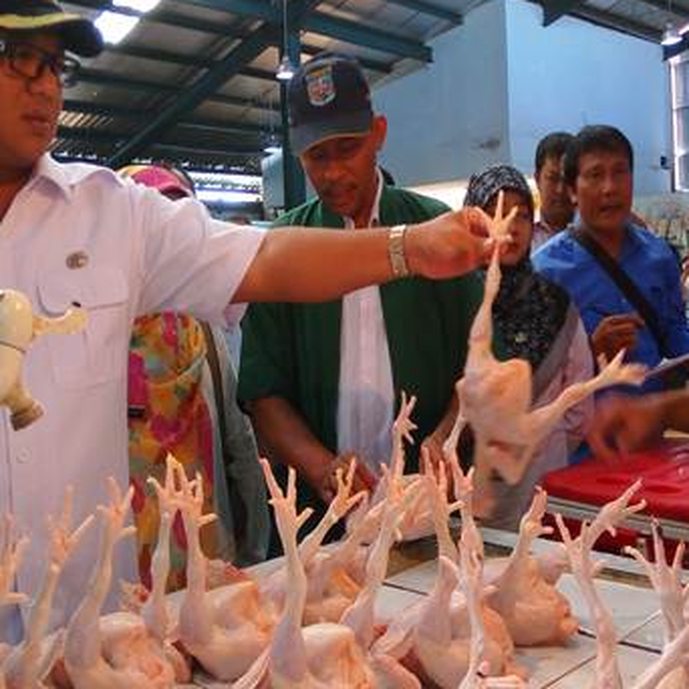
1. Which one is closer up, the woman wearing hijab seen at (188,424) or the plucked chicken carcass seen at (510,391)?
the plucked chicken carcass
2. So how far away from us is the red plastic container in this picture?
~187 cm
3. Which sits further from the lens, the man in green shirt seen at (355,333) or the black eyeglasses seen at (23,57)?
the man in green shirt
